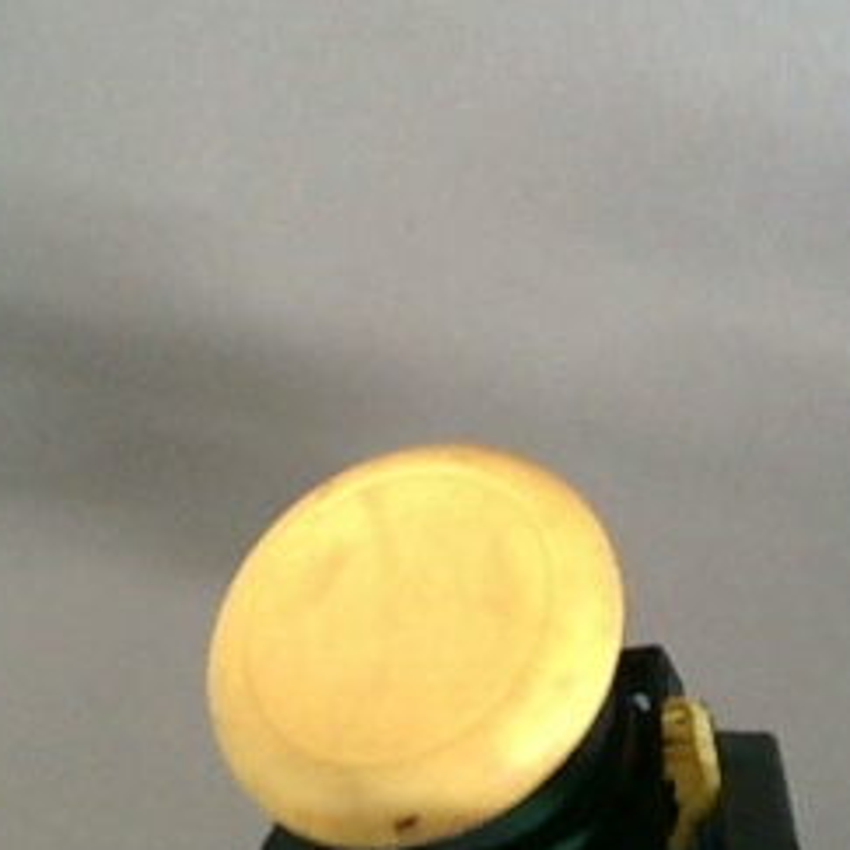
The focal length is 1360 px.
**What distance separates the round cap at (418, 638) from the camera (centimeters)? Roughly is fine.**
approximately 11 centimeters

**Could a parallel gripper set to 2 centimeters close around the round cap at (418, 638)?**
no

